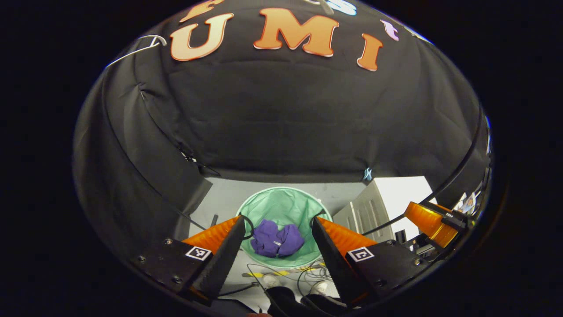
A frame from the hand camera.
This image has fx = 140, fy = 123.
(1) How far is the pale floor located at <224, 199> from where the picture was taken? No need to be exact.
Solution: It's 0.91 meters away.
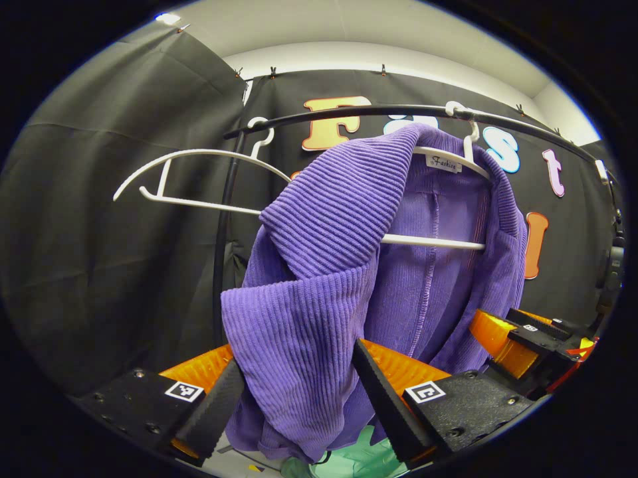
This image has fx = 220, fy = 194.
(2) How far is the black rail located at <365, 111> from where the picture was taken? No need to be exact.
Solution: It's 0.23 meters away.
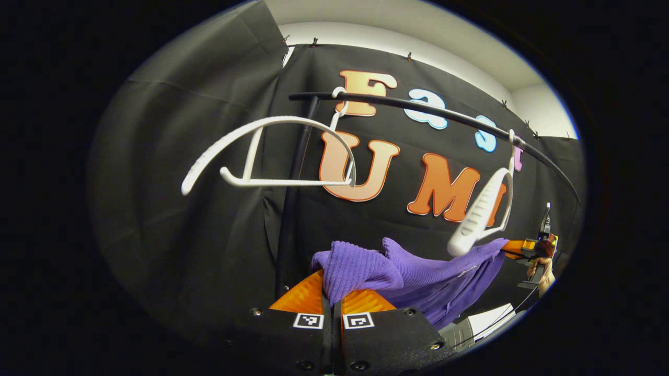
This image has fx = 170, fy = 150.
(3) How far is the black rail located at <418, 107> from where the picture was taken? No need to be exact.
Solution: It's 0.20 meters away.
